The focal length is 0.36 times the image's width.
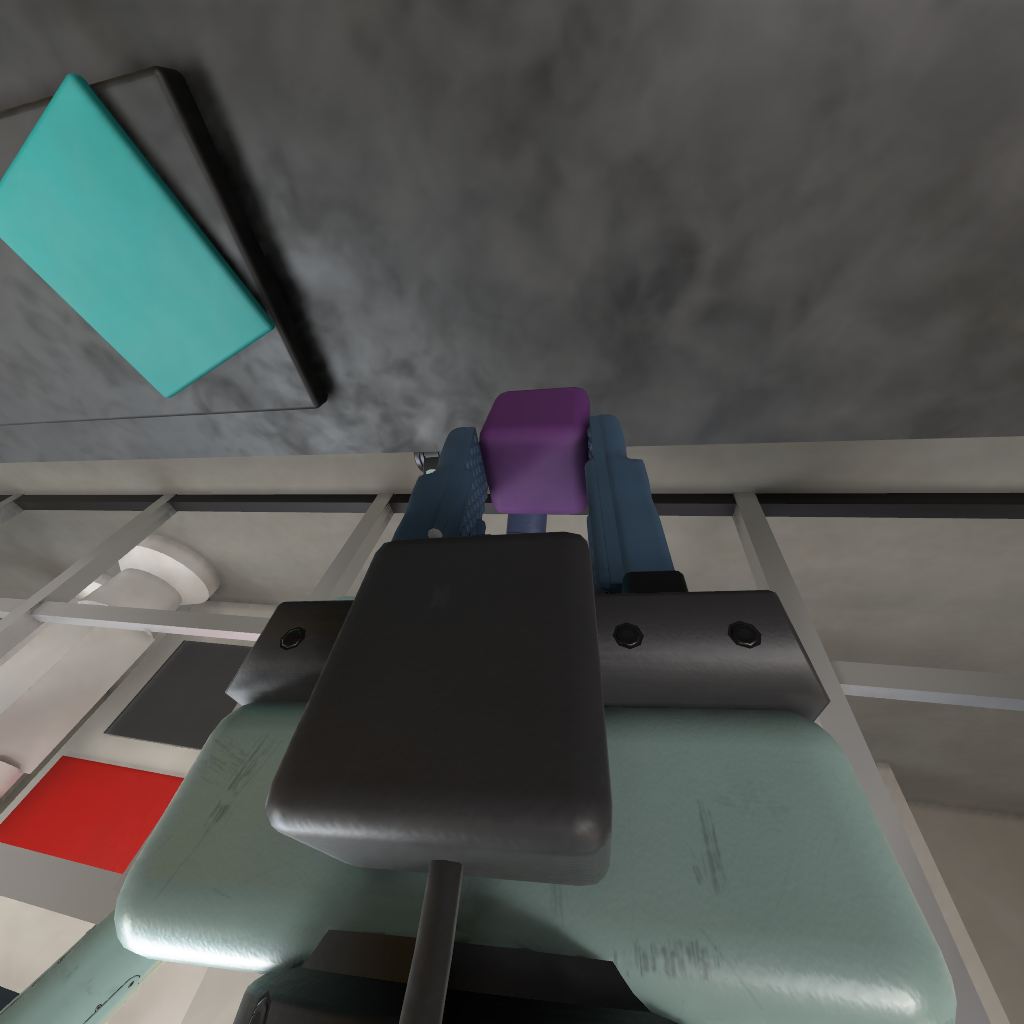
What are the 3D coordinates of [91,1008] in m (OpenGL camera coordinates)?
(-0.343, -0.406, -0.332)

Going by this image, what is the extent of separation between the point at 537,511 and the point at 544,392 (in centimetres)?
4.8

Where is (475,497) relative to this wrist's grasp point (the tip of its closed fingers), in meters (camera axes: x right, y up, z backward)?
(-0.022, -0.018, 0.013)

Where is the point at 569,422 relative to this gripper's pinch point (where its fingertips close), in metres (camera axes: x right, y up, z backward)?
(0.011, 0.008, 0.015)

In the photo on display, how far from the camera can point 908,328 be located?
0.226 m

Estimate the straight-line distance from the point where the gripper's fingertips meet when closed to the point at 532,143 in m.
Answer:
0.168

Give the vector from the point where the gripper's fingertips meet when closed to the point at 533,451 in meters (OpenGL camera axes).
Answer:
(-0.001, -0.001, 0.012)

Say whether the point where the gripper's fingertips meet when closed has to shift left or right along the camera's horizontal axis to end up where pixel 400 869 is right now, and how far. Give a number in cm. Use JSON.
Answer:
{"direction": "left", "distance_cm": 2.1}

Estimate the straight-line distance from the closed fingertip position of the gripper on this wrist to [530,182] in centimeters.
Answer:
16.0

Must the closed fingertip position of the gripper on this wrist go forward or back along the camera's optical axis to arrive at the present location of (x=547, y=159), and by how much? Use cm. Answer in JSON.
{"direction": "forward", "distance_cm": 4.9}

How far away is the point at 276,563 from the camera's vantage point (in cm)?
192.5

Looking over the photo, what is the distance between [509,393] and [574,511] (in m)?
0.055

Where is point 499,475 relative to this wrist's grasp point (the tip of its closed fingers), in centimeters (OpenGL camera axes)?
(-1.4, -0.9, 0.3)

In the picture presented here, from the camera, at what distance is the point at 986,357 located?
0.229 metres

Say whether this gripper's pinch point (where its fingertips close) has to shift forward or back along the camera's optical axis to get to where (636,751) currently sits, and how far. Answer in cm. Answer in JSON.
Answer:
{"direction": "back", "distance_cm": 10.3}

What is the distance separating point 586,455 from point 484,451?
0.121 feet

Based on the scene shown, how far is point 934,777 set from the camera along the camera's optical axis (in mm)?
2183

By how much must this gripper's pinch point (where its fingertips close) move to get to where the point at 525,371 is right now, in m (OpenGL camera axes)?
(0.000, 0.074, -0.123)

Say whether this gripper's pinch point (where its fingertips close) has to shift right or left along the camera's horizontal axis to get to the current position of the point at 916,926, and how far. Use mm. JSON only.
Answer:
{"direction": "right", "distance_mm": 30}

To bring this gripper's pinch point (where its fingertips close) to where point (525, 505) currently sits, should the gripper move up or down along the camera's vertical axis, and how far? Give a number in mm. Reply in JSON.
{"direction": "down", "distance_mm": 20}
